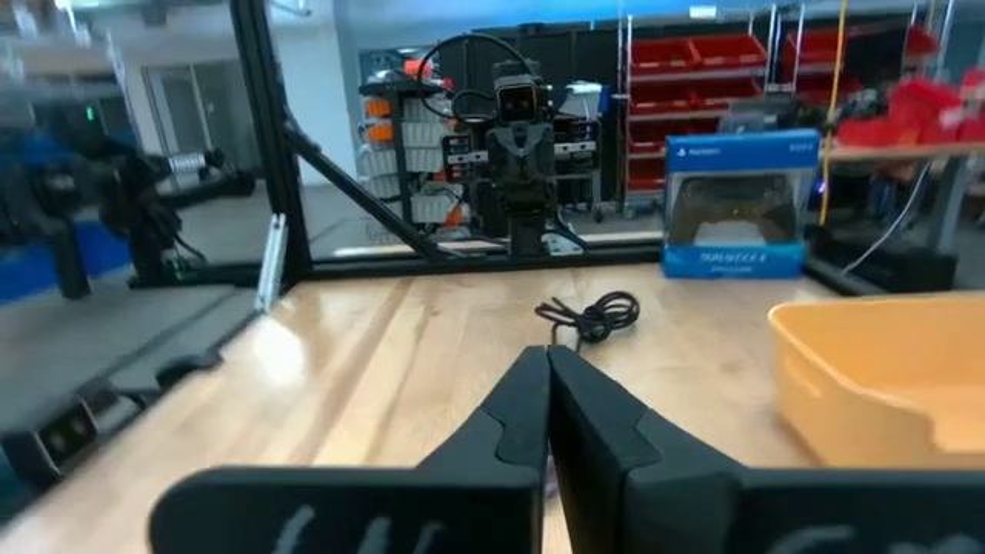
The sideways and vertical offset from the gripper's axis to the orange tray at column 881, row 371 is 29.8 centimetres to the right and 15.2 centimetres down.
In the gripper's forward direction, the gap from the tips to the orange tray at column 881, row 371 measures 25.0 centimetres.
